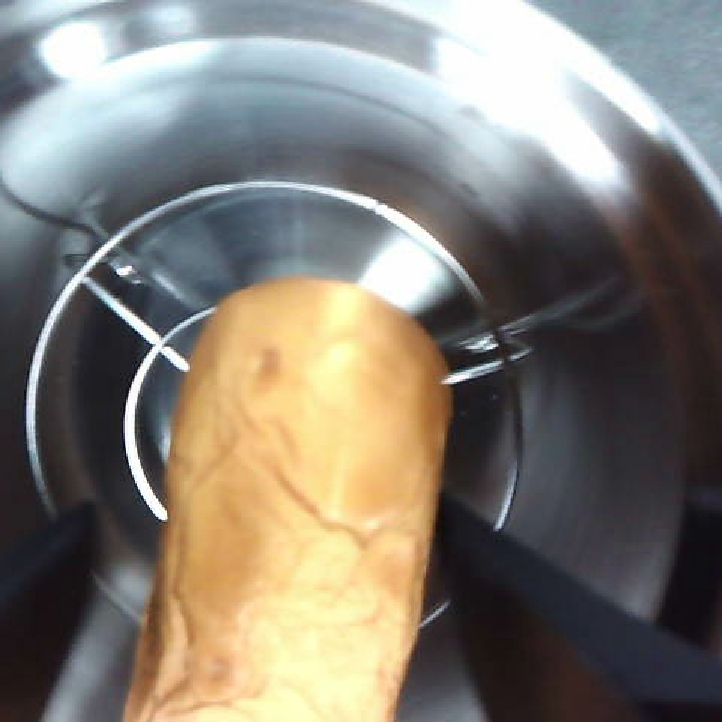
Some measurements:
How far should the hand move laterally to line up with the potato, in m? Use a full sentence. Measured left/right from the fingertips, the potato sits 0.004 m to the right.
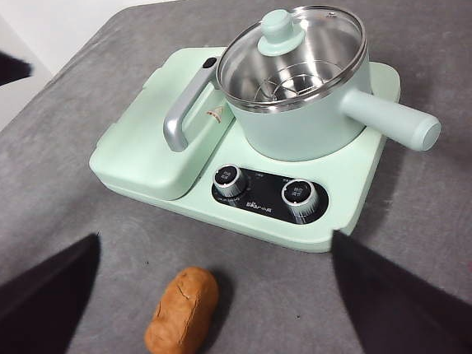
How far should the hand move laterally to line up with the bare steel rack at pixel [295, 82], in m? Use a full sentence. Measured left/right from the fingertips, the bare steel rack at pixel [295, 82] sits 0.082 m to the right.
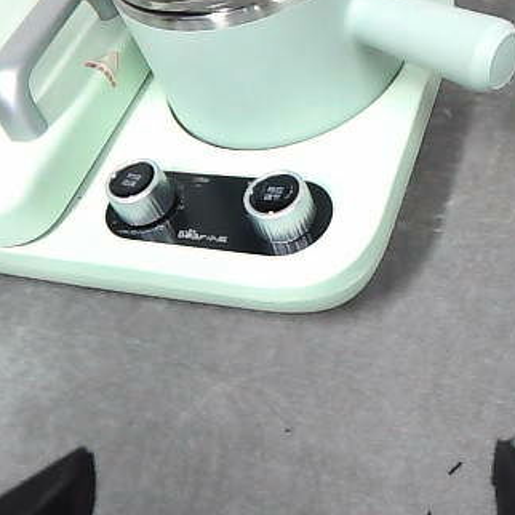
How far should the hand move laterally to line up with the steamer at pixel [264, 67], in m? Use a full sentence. Measured left/right from the fingertips, the steamer at pixel [264, 67] sits 0.014 m to the left.
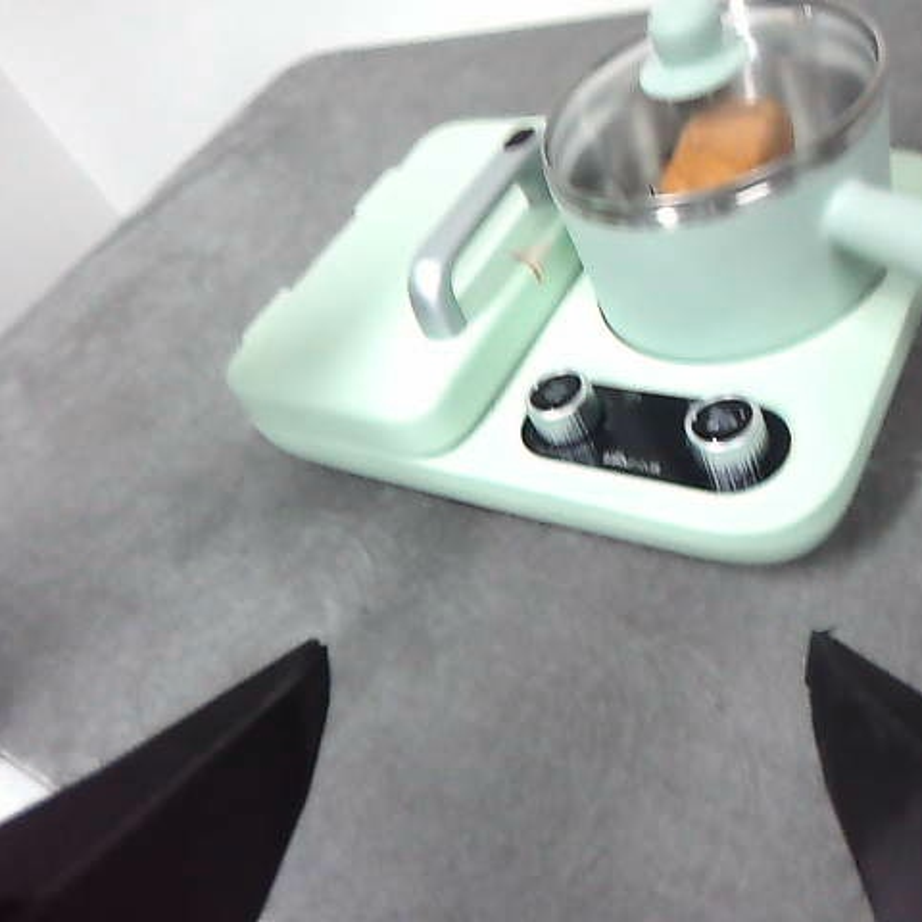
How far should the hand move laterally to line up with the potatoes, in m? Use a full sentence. Measured left/right from the fingertips, the potatoes sits 0.071 m to the right.
